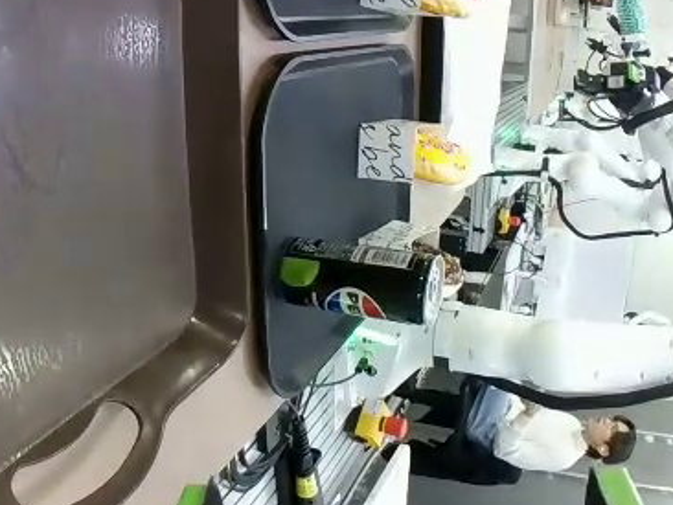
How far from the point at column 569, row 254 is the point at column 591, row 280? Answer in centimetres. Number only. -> 12.7
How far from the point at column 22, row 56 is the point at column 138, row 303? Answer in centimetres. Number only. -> 14.7
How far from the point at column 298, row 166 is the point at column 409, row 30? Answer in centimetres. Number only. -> 29.8
